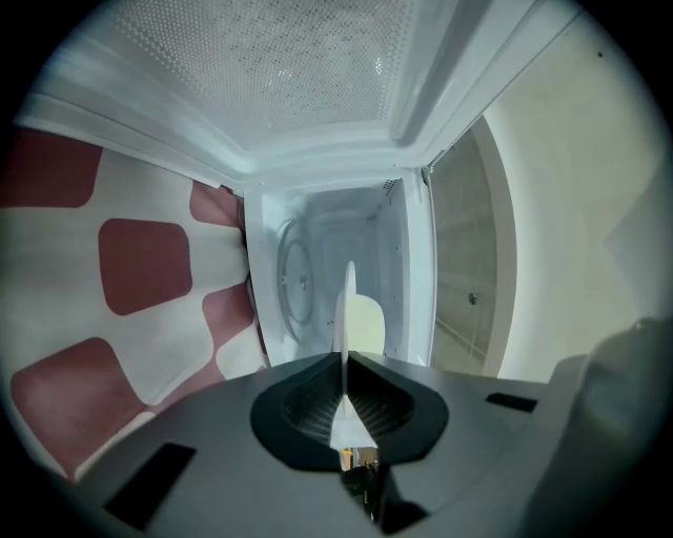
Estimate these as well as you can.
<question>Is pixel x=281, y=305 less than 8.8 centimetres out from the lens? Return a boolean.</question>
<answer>false</answer>
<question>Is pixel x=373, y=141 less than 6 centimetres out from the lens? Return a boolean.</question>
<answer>false</answer>
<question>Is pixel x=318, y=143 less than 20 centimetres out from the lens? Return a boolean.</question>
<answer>true</answer>
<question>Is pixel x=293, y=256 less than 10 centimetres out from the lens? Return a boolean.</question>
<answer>false</answer>
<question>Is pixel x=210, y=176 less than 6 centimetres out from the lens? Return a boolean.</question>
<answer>false</answer>
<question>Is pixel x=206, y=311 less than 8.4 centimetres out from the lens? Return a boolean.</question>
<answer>false</answer>
